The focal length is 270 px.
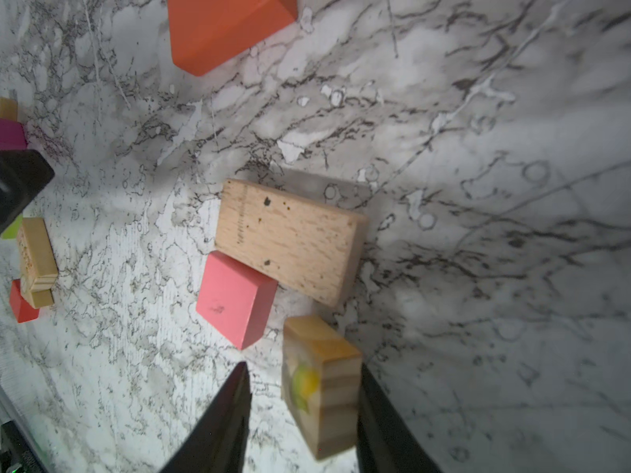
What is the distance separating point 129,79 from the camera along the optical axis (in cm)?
15.9

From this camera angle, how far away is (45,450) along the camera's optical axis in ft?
0.909

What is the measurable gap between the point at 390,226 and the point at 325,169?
0.103 feet

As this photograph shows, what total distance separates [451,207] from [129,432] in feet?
0.803

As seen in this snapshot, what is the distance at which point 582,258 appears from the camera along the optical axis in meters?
0.070

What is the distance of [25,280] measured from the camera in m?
0.237

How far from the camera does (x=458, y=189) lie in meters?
0.081

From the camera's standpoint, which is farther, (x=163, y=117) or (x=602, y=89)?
(x=163, y=117)

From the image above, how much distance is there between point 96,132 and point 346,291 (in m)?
0.214

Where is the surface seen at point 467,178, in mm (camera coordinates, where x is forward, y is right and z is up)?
(80, 45, 16)

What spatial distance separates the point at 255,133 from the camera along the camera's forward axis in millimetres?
116

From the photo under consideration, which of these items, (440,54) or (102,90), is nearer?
(440,54)

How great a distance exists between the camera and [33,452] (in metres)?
0.293

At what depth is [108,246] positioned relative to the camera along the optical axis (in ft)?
0.606

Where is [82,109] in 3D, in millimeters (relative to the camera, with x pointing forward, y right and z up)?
(192, -181, 92)

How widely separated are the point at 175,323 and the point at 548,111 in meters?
0.182

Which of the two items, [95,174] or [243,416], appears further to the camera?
[95,174]

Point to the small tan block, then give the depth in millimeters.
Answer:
(320, 384), 78 millimeters
